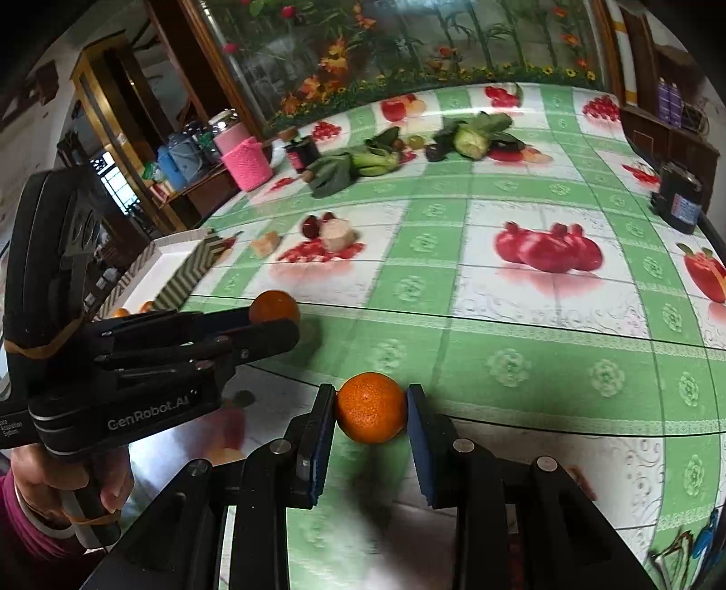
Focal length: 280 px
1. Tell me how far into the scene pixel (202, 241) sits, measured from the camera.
~0.302 meters
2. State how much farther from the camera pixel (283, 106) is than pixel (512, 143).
~0.807 meters
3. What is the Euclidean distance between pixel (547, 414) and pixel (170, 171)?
~2.036 meters
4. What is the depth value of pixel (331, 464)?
~0.126 meters
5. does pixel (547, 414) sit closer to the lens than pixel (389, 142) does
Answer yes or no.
yes
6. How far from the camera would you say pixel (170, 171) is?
~1.268 meters
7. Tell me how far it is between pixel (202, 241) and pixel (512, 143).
~0.413 meters
